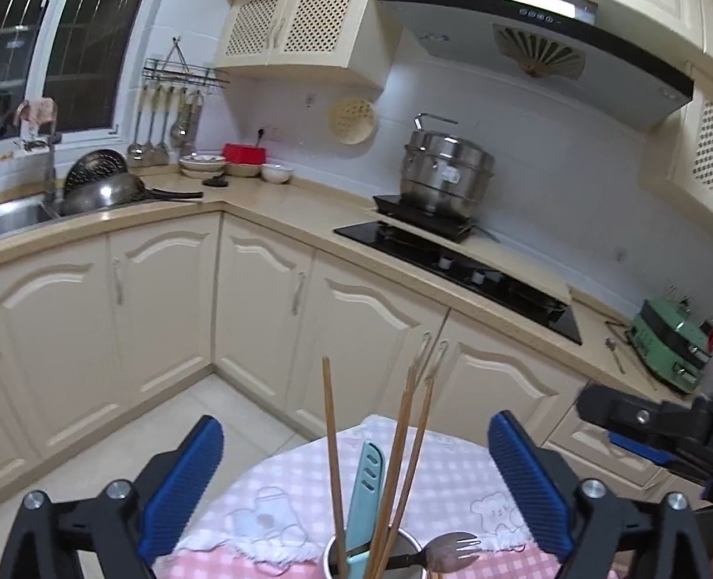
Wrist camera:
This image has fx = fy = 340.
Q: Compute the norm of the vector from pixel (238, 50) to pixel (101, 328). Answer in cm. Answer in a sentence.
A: Pixel (238, 50) and pixel (101, 328) sit about 128.1 cm from each other.
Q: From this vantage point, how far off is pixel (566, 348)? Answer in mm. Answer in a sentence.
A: The z-distance from the camera to pixel (566, 348) is 693 mm.
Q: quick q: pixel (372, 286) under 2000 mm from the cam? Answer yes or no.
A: yes
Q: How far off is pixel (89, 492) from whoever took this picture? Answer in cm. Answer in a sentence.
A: Pixel (89, 492) sits 70.8 cm from the camera.
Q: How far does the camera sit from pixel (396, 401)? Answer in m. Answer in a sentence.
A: Along the camera's viewing axis, pixel (396, 401) is 0.967 m out.
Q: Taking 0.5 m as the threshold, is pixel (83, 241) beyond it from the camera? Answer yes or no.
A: yes
